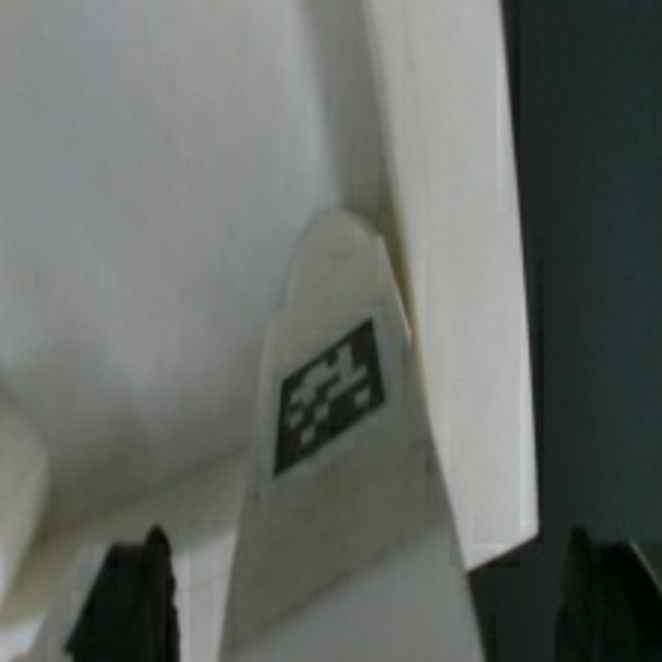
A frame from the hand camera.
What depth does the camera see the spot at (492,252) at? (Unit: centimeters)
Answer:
The range from the camera to the spot at (492,252) is 11.6 centimeters.
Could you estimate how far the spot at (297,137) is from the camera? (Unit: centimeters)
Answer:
The depth of the spot at (297,137) is 13.3 centimeters.
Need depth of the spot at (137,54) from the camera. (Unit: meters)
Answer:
The distance between the lens and the spot at (137,54) is 0.127 meters.
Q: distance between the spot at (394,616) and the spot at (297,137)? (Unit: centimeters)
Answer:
The distance of the spot at (394,616) from the spot at (297,137) is about 9.2 centimeters.
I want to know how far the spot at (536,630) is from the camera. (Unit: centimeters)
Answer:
The camera is separated from the spot at (536,630) by 18.0 centimeters.
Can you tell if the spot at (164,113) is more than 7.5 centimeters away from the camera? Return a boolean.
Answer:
true
